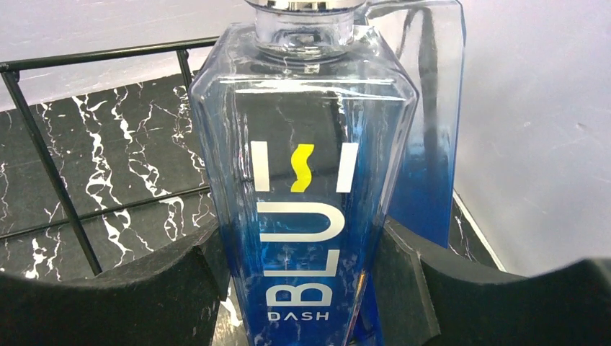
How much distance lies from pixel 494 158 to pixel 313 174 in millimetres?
339

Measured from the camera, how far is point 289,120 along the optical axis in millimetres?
80

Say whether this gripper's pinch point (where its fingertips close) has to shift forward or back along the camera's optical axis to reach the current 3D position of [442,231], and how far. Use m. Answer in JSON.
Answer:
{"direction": "forward", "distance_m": 0.055}

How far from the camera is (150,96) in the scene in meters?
0.399

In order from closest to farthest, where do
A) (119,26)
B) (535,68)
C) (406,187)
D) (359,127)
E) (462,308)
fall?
(462,308) → (359,127) → (406,187) → (535,68) → (119,26)

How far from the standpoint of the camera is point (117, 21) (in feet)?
1.124

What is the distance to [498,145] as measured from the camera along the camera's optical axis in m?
0.344

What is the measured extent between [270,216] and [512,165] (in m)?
0.333

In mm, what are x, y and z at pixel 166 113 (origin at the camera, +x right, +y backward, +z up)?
(-176, -391, 79)

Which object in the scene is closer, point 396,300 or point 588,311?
point 588,311

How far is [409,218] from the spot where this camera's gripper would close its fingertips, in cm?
8.2

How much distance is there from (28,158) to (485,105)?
512 mm

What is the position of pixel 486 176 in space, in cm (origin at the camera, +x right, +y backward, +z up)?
(21.8, -37.4, -0.1)

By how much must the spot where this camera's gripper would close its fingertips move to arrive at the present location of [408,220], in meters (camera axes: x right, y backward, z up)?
(0.067, -0.048, -0.009)

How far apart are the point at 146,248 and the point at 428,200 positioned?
0.898 ft

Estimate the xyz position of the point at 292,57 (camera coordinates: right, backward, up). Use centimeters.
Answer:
(-0.4, -8.4, 3.2)

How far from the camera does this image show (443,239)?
0.208 metres

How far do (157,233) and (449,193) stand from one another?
0.920 feet

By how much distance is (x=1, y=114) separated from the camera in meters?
0.362

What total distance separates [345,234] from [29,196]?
37.2 cm

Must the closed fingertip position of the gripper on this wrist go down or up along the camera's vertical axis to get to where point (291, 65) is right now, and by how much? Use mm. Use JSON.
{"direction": "up", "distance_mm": 48}

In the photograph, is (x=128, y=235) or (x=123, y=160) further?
(x=123, y=160)

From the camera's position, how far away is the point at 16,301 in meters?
0.039

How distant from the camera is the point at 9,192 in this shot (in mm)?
323

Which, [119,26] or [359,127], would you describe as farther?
[119,26]

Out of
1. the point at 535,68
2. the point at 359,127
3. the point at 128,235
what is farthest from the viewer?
the point at 128,235

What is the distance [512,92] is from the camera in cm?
31.1
